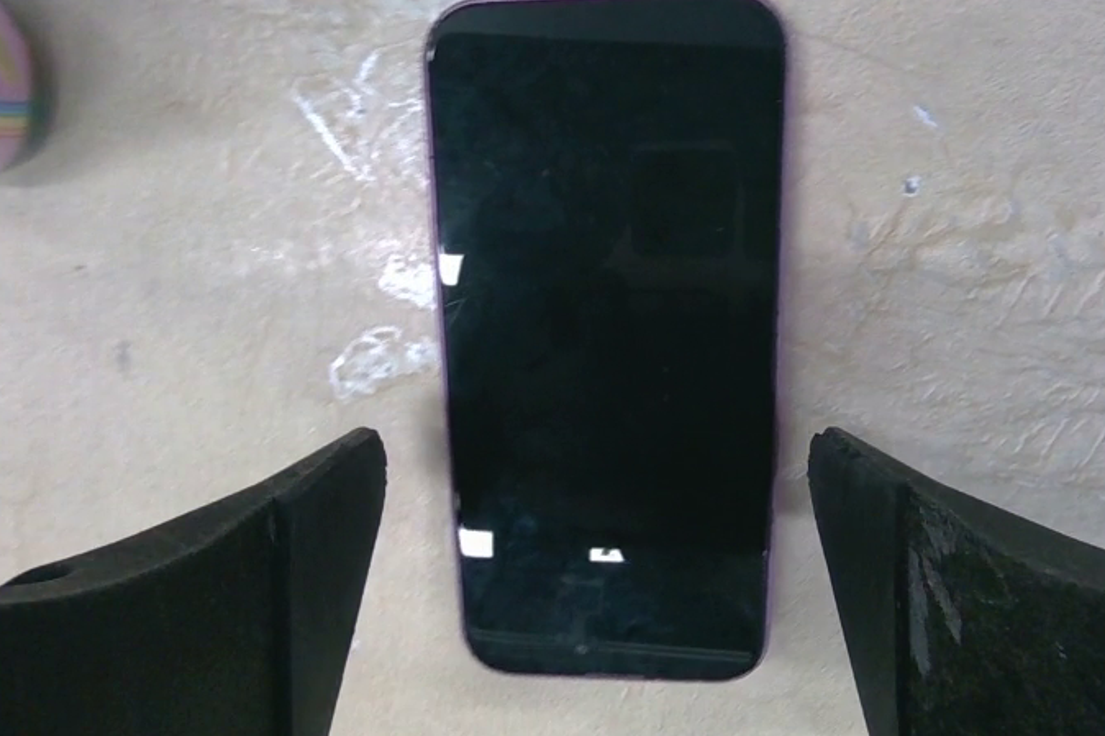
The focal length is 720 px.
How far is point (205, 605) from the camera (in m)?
0.082
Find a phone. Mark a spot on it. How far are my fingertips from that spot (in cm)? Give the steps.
Where the fingertips would meet: pixel (597, 443), depth: about 15.0 cm
Phone: pixel (609, 95), depth: about 13.7 cm
Forward = object depth - fingertip depth = 13.7 - 15.0 = -1.3 cm
Right of the fingertips: about 0.2 cm
Down from the fingertips: about -6.8 cm
Total distance = sqrt(forward^2 + right^2 + down^2) = sqrt((-1.3)^2 + 0.2^2 + (-6.8)^2) = 6.9 cm
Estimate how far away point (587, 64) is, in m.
0.135
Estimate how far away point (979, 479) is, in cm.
15.6
